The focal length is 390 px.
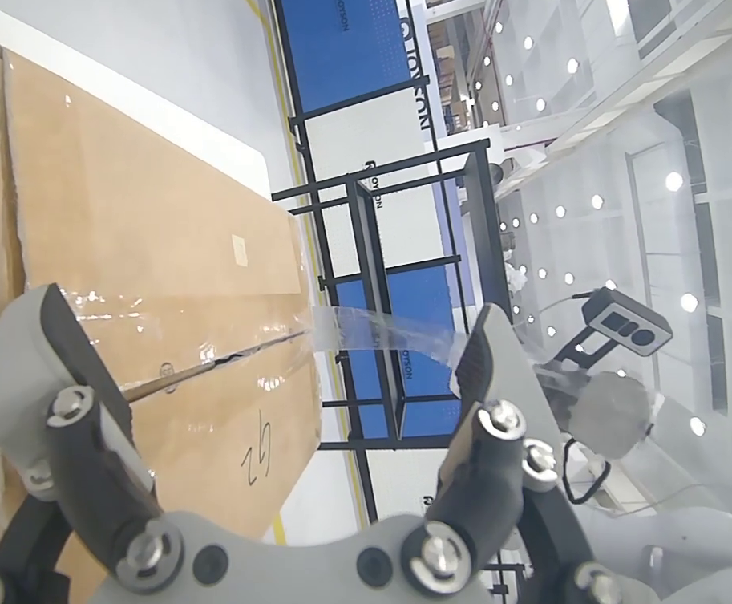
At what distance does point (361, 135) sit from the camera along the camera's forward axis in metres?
3.115

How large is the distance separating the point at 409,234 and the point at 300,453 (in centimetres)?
299.0

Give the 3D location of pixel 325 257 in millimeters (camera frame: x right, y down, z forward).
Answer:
(-352, -380, 3314)

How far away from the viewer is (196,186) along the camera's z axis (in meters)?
0.200

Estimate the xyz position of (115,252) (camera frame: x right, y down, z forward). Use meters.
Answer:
(-0.095, -0.019, 0.132)

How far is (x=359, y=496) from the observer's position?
3438 millimetres

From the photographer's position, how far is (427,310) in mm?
3253

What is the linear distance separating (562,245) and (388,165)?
17.509ft

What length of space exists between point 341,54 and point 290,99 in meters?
0.535

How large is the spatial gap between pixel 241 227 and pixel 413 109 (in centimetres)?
316.4

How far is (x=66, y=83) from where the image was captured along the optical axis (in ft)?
0.387

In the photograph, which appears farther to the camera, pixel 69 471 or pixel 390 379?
pixel 390 379

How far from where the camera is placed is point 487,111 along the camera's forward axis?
553.8 cm

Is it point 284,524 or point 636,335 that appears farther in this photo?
point 284,524

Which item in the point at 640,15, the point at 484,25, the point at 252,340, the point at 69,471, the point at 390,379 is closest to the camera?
the point at 69,471

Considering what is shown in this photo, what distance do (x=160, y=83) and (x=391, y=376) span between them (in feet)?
4.867

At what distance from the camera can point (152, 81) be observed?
1.383 metres

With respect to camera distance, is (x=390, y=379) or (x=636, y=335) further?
(x=390, y=379)

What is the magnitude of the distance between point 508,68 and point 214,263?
6.407 metres

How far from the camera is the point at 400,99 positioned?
3030 mm

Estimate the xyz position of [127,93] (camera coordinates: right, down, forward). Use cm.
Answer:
(-26.0, -23.2, 37.4)

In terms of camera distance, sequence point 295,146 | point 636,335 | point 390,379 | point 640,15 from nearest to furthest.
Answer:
point 636,335 → point 390,379 → point 295,146 → point 640,15

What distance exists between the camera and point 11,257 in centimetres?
9.6
